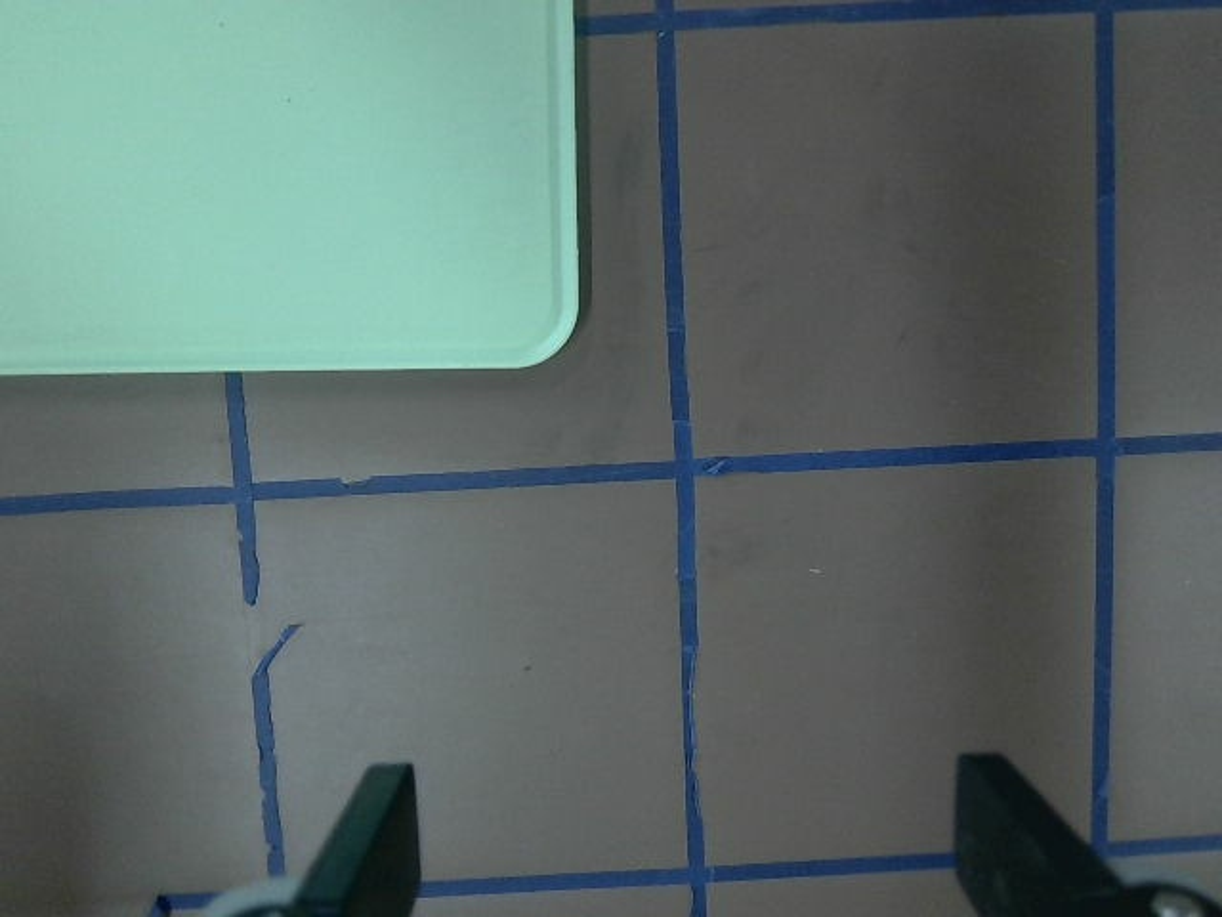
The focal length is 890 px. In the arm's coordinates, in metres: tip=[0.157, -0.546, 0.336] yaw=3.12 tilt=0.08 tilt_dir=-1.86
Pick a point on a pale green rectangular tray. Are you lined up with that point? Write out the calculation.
Pale green rectangular tray: at (249, 182)
Going straight down, the gripper lands at: (629, 548)
Error right in the picture ~ -0.197 m
Error up in the picture ~ 0.203 m
Picture right, in the arm's axes = (cos(yaw), sin(yaw)) = (cos(3.12), sin(3.12)) = (-1.000, 0.022)
Picture up, in the arm's axes = (-sin(yaw), cos(yaw)) = (-0.022, -1.000)
Move = error right * picture right + error up * picture up = -0.197 * (-1.000, 0.022) + 0.203 * (-0.022, -1.000) = (0.193, -0.207) m
Target = tip + move = (0.157, -0.546) + (0.193, -0.207) = (0.350, -0.753) m
Distance to move = sqrt(0.193**2 + (-0.207)**2) = 0.283 m
Lined up (within 0.02 m)? 0.283 >= 0.02, so no
